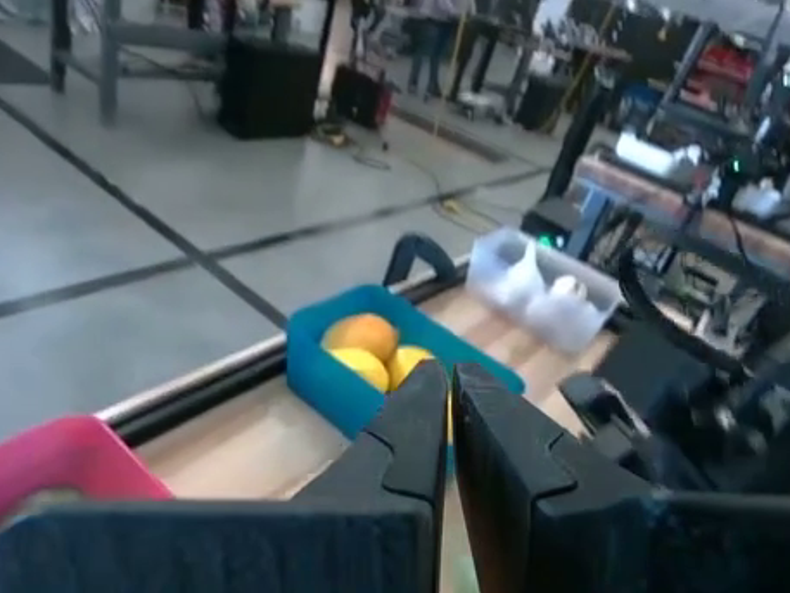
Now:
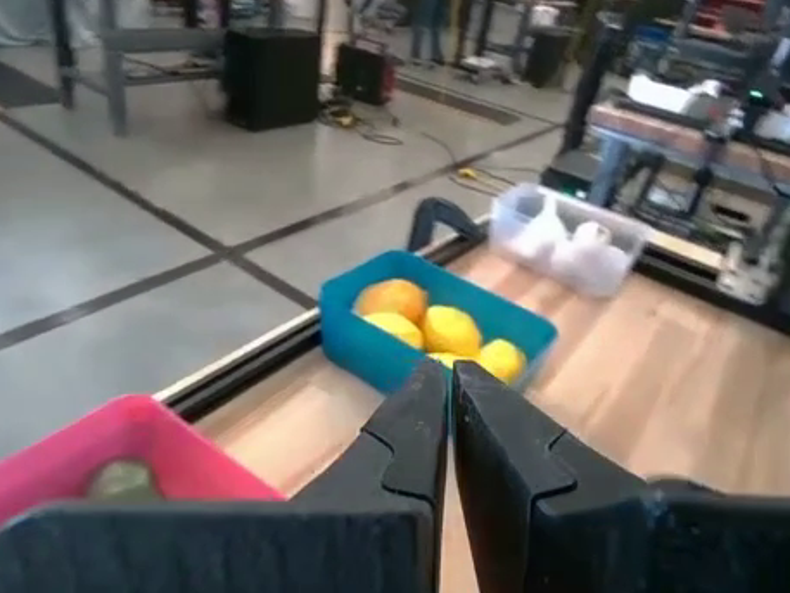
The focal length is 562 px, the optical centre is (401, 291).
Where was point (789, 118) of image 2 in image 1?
[764, 193]
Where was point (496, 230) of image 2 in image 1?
[475, 274]
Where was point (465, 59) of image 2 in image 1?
[462, 95]
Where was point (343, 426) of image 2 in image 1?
[297, 461]
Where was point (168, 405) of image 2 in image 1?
[112, 426]
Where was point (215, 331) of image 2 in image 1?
[178, 336]
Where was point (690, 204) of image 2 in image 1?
[663, 264]
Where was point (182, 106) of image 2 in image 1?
[175, 104]
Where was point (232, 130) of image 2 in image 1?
[222, 135]
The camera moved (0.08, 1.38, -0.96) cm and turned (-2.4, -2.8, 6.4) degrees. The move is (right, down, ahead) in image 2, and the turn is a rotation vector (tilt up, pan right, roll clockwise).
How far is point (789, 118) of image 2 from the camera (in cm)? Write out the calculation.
Match in image 1: (764, 193)
Lens distortion: small
Without the rotation = (764, 193) rotated by (2.4, 2.8, -6.4) degrees = (793, 122)
Shift in x = 793 - 789 = 4 px, too small to triangulate
Estimated depth ≈ 160.7 cm
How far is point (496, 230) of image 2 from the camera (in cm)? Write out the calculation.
Match in image 1: (475, 274)
Lens distortion: small
Without the rotation = (475, 274) rotated by (2.4, 2.8, -6.4) degrees = (500, 240)
Shift in y = 240 - 230 = 10 px
Pixels from centre = 240 - 291 = -51 px
Depth = (focal length · move down - pixels from centre · move ahead) / shift = (562 · 1.38 - (-51) · (-0.96)) / 10 = (775.56 - 48.96) / 10 = 726.6 / 10 = 72.7 cm
